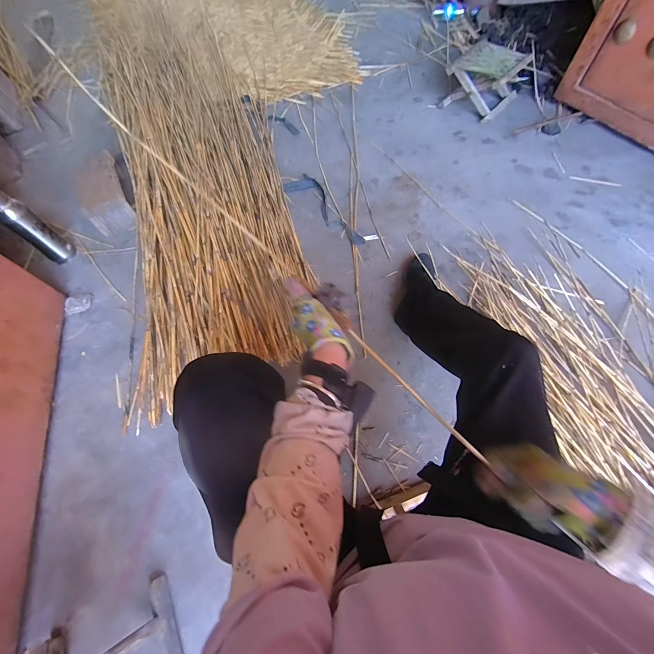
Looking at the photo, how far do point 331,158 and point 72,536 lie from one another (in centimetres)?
142.7

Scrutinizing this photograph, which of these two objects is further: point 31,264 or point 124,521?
point 31,264

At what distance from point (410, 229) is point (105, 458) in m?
1.13

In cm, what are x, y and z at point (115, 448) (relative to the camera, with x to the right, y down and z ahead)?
(-55.2, 31.8, 82.3)

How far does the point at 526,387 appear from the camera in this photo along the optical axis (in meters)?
0.45

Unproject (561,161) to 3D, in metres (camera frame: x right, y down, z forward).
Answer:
(0.892, -0.631, 1.199)

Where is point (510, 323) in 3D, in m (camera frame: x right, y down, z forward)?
(0.489, -0.010, 0.843)

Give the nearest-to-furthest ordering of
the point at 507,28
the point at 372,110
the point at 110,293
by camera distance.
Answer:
1. the point at 110,293
2. the point at 372,110
3. the point at 507,28

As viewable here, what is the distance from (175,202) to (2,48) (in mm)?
1777

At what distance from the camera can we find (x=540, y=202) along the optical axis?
112.8 cm

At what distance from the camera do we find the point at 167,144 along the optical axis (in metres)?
1.21

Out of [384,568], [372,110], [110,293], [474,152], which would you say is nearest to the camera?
[384,568]

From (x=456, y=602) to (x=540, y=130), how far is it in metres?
1.64

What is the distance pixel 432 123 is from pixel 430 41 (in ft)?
2.18

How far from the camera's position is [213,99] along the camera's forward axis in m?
1.38

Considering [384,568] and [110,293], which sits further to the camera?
[110,293]

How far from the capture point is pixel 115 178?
1115 mm

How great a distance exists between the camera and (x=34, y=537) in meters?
0.74

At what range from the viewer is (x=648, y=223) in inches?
40.40

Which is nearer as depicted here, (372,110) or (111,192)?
(111,192)

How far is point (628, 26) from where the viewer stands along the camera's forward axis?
1.05m

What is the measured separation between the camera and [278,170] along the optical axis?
1.21 metres

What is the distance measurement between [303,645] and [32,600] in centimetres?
94.1
